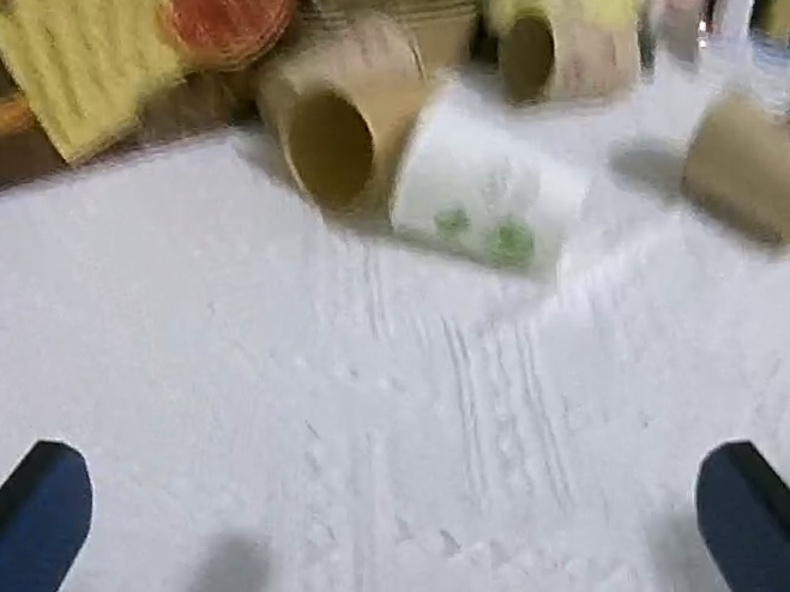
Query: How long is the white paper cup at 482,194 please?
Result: 8.4 centimetres
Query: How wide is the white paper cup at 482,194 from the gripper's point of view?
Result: 5.9 centimetres
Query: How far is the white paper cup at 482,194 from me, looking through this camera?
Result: 33.2 centimetres
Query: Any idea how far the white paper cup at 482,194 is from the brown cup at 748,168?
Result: 16.5 centimetres
